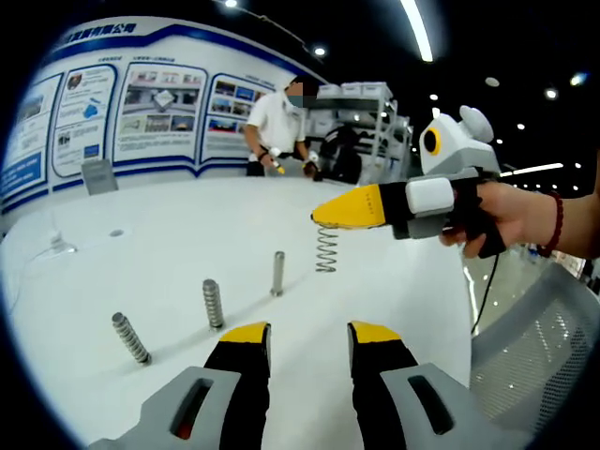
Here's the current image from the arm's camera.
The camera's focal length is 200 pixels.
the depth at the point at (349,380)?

It's 13.7 centimetres away.

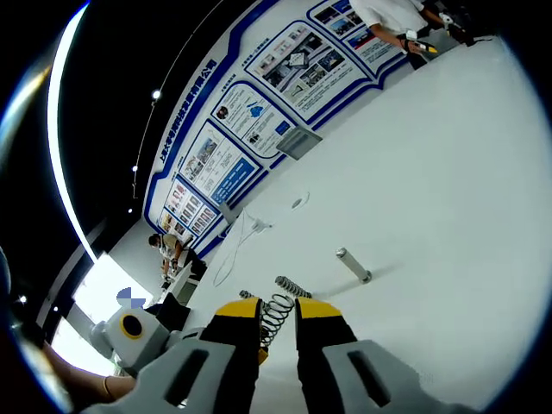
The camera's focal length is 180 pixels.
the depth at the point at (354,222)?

It's 27.6 centimetres away.

